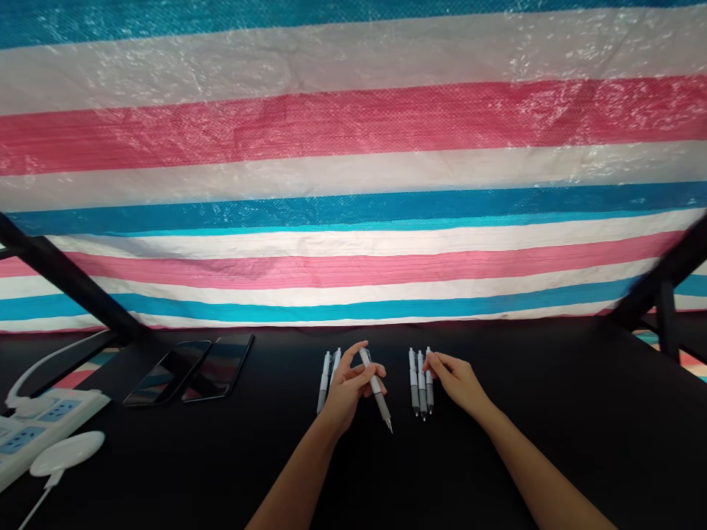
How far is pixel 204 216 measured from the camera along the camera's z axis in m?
0.35

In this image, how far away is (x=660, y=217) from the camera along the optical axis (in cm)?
32.4

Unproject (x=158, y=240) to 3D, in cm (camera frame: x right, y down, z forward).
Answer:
(-32.8, -5.6, 43.0)

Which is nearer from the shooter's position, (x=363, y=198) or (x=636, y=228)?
(x=363, y=198)

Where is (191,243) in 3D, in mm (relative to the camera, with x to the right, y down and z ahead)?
(-270, -47, 420)

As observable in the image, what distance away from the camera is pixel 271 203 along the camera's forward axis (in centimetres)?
32.0

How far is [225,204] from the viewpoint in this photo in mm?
333

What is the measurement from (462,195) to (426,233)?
0.265ft

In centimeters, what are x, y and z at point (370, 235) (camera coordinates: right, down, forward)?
(2.7, -5.9, 34.5)

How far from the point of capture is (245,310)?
1.577 ft

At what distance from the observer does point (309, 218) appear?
0.32 metres

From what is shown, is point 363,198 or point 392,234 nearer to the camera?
point 363,198

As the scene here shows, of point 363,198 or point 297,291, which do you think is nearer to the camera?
point 363,198

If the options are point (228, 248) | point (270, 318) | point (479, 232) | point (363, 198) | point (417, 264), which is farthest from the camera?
point (270, 318)

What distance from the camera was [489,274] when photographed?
0.38m

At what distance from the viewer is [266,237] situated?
39.2 cm

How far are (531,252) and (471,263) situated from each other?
0.10 meters

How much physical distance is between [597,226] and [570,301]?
24.7 centimetres

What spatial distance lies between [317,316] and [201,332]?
14.24 inches

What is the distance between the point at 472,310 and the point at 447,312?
0.05 meters

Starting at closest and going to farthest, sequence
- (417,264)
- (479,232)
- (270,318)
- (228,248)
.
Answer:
(479,232) → (417,264) → (228,248) → (270,318)

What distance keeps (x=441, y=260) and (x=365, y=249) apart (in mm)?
126

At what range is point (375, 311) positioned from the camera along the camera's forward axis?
45.1 centimetres
